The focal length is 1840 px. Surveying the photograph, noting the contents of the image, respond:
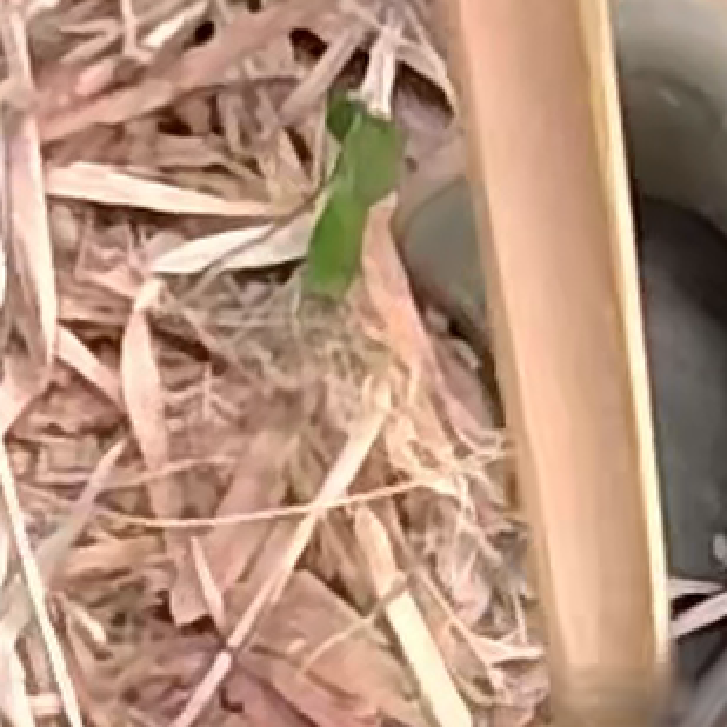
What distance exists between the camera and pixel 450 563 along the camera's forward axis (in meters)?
0.695

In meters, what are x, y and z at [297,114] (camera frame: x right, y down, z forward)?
(-0.031, -0.117, 0.888)

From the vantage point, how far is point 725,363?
2.493ft

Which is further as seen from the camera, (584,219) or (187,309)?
(187,309)

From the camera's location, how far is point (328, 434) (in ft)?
2.425

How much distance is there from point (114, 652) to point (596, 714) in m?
0.398

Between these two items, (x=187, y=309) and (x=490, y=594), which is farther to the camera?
(x=187, y=309)

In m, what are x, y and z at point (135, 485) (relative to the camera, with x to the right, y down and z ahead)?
(-0.090, 0.048, 0.723)

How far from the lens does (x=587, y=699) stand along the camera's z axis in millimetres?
307

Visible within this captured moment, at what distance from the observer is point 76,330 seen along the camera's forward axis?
777 mm

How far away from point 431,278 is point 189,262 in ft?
0.370

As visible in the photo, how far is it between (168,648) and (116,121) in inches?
11.25

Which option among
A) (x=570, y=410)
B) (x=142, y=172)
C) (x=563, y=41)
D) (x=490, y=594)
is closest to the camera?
(x=563, y=41)

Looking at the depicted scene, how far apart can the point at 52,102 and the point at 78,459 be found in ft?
0.682

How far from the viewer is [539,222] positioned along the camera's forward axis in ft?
0.849

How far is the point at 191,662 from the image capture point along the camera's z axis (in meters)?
0.683

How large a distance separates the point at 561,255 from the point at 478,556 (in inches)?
17.36

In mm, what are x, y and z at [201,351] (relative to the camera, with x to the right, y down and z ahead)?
(-69, -5, 793)

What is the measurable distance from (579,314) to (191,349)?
0.536 metres

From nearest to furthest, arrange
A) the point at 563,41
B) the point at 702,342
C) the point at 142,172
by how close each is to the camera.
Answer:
the point at 563,41, the point at 702,342, the point at 142,172

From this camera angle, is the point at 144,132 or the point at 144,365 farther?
the point at 144,132

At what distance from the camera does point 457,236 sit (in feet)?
2.583

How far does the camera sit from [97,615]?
2.275 ft
